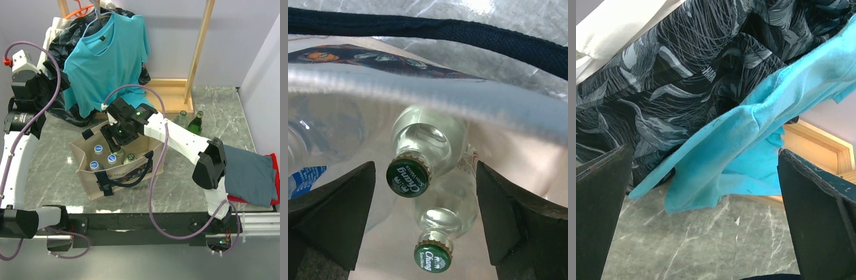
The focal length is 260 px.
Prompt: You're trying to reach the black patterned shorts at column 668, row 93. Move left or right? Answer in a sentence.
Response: Pretty sure it's left.

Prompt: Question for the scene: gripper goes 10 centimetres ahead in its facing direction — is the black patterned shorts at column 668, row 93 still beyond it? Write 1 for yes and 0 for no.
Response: 0

